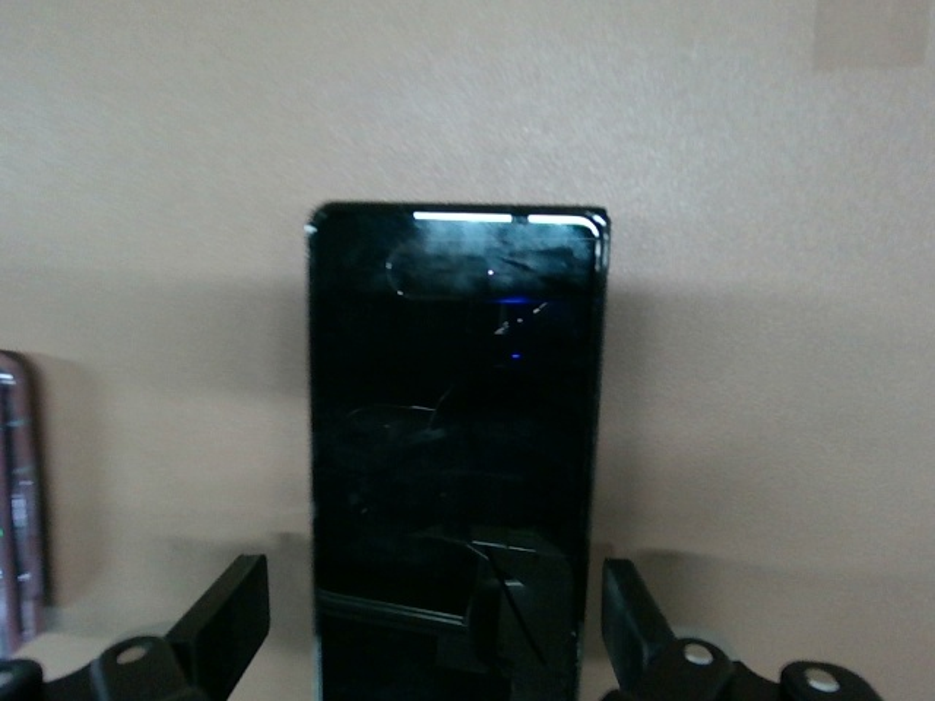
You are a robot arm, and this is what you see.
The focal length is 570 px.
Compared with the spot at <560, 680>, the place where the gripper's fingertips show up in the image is higher.
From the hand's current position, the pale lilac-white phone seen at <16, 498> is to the left.
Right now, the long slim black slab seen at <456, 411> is 0.058 m from the gripper tips.
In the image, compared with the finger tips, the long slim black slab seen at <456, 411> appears higher.
